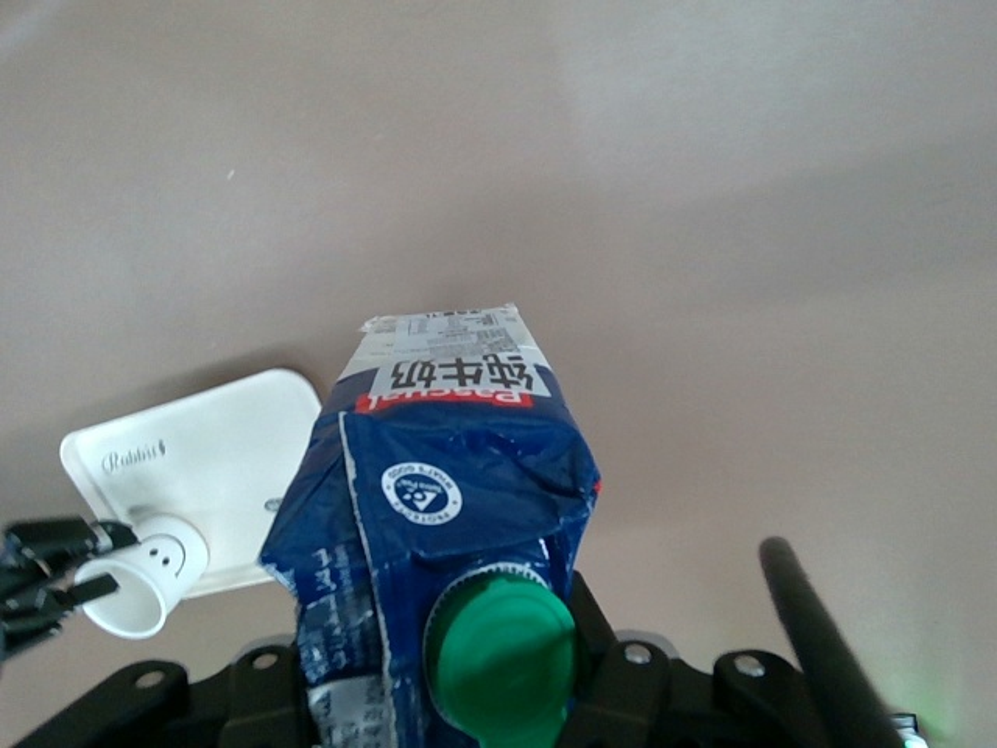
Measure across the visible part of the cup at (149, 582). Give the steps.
Actual span: about 7.6 cm
Edges: (124, 549), (171, 611)
Apparent span = sqrt((171 - 124)^2 + (611 - 549)^2) = 78 px
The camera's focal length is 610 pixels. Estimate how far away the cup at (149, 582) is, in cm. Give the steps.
Depth = focal length * actual span / apparent span = 610 * 7.6 / 78 = 59.4 cm
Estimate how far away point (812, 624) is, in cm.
9.2
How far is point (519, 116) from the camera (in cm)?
46.3
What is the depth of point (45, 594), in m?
0.518
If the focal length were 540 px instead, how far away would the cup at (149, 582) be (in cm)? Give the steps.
Depth = focal length * actual span / apparent span = 540 * 7.6 / 78 = 52.6 cm
